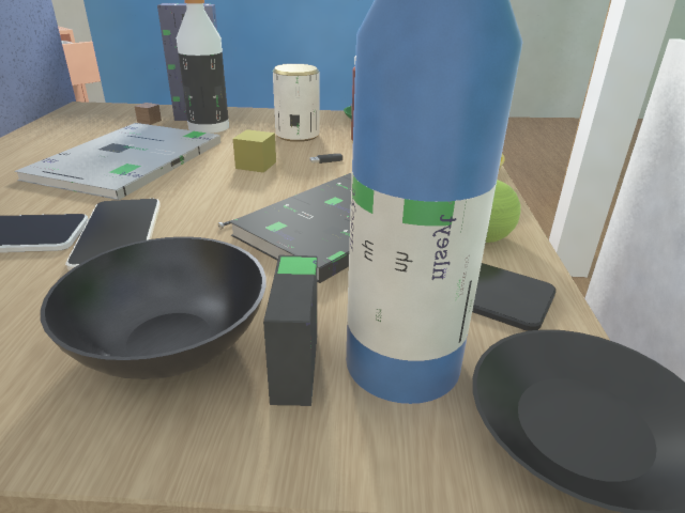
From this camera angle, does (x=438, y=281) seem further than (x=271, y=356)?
No

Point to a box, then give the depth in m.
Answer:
(291, 330), 0.318 m

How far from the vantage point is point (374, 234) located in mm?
302

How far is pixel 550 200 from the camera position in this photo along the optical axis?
2645 millimetres

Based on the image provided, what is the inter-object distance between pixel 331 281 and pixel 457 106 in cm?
26.4

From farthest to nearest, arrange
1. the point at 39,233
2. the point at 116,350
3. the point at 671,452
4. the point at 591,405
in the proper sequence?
the point at 39,233, the point at 116,350, the point at 591,405, the point at 671,452

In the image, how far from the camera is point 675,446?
0.319m

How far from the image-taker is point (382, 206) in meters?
0.289

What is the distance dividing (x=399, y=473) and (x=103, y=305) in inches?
10.55

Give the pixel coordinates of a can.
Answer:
(297, 102)

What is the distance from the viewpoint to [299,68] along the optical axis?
0.806 metres

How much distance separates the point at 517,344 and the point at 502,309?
6.1cm

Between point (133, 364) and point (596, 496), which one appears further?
point (133, 364)

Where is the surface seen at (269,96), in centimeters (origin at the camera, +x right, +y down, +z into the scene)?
(-16.8, -36.7, 116.9)

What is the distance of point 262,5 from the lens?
107.3 centimetres

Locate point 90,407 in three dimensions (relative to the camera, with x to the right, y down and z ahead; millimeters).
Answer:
(-172, 103, 348)

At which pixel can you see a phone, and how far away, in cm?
(115, 228), 55.2 cm

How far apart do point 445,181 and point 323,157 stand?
50.0 centimetres

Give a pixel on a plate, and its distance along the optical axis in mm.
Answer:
(587, 418), 344 mm

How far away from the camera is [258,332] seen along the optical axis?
1.375 ft

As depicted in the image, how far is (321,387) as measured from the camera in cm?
36.8
